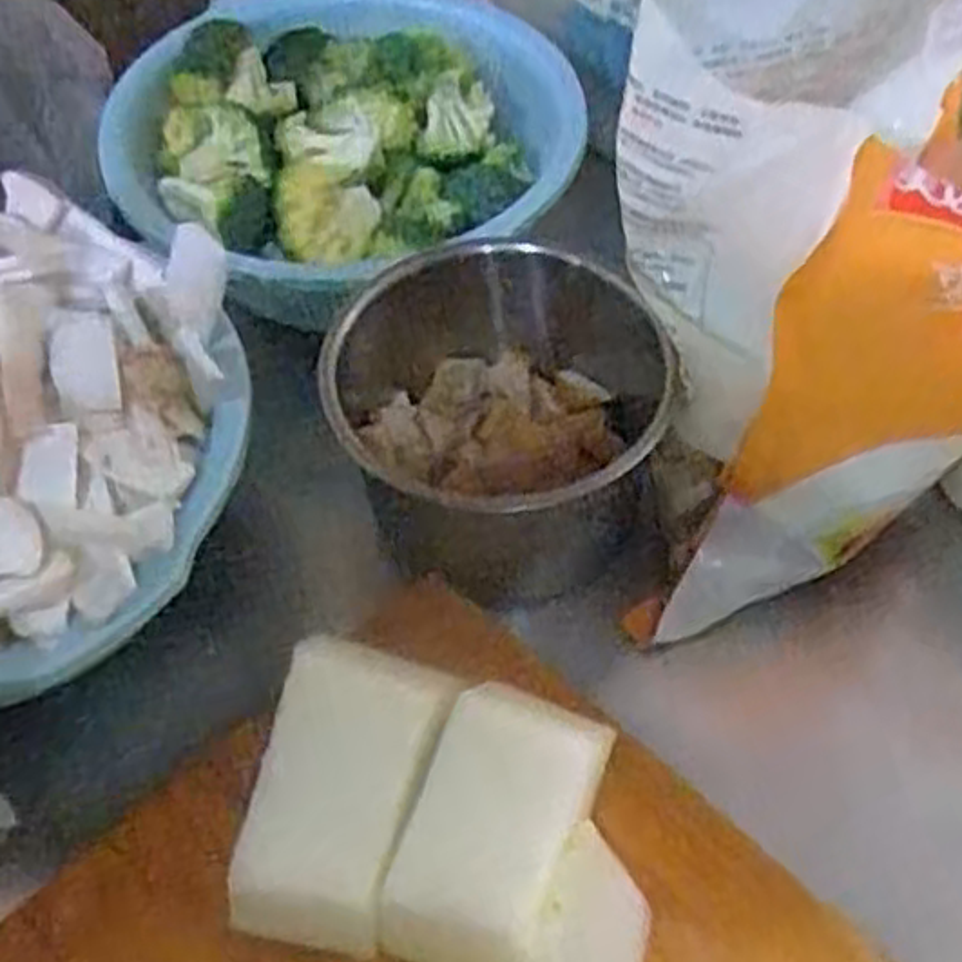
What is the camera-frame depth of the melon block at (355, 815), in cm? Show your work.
Edge pixels: (382, 651), (284, 943)
True size parallel to the image plane ≈ 9.9 cm
Size in pixels = √((382 - 284)² + (943 - 651)²) = 308 px
Focal length ≈ 1160 px
Distance from the camera = focal length × true size / size in pixels = 1160 × 9.9 / 308 = 37.3 cm
